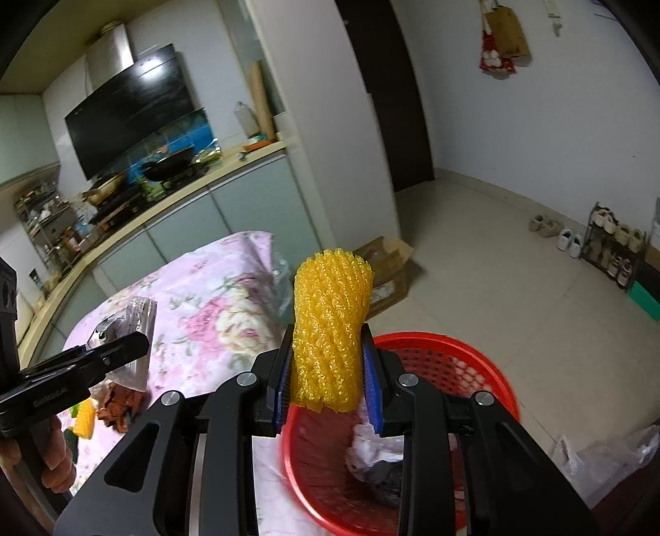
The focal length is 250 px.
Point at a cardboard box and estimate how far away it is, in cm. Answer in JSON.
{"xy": [388, 255], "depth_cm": 103.9}
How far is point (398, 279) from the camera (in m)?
1.08
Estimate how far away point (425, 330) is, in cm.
98.8
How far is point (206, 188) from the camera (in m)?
1.00
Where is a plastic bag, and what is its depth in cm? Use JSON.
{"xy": [138, 317], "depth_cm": 14.7}
